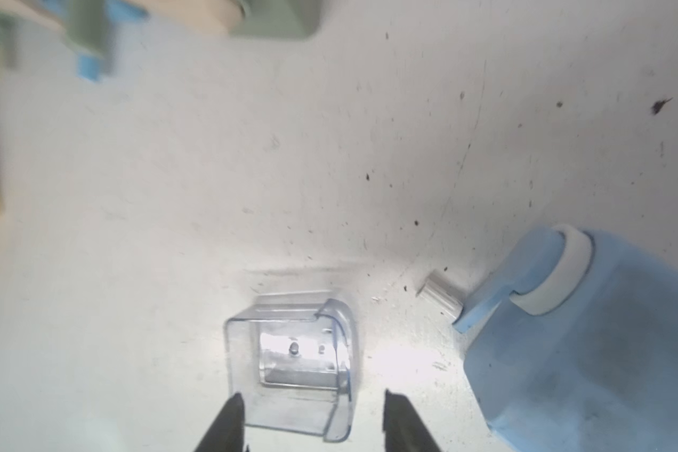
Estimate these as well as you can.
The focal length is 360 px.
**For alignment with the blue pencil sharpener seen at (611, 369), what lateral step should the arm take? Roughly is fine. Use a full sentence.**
The off-center distance of the blue pencil sharpener seen at (611, 369) from the gripper centerline is 10 centimetres to the right.

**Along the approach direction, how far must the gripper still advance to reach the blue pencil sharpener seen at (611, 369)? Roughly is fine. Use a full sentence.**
In the pointing direction, the distance still to close between the jaws and the blue pencil sharpener seen at (611, 369) is 2 centimetres.

